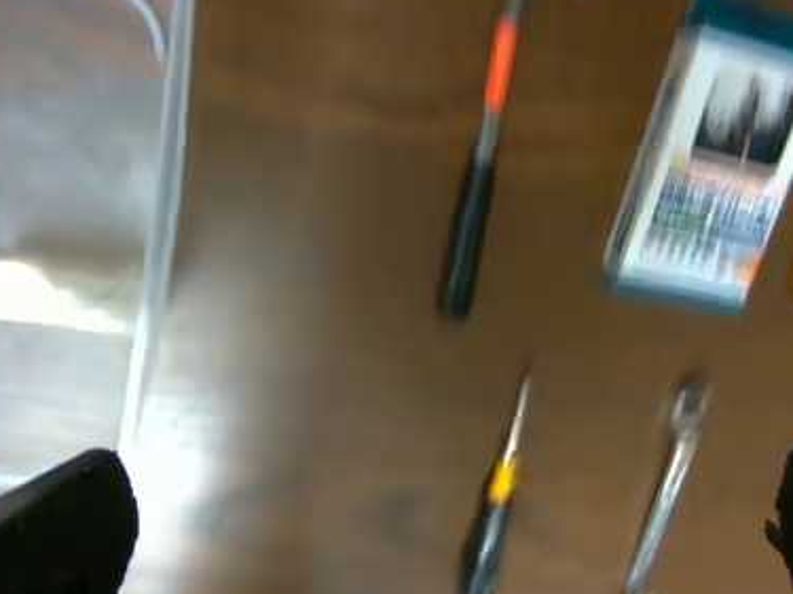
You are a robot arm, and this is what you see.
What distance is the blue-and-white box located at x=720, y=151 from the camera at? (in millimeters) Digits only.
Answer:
325
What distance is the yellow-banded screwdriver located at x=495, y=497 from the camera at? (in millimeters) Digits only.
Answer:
371
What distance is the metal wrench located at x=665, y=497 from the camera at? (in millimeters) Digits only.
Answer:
402
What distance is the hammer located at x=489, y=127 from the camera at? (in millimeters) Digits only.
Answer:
316
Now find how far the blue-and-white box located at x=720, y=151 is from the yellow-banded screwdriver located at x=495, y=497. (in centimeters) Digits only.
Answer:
21.3
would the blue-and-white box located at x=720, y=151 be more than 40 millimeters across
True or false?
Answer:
true
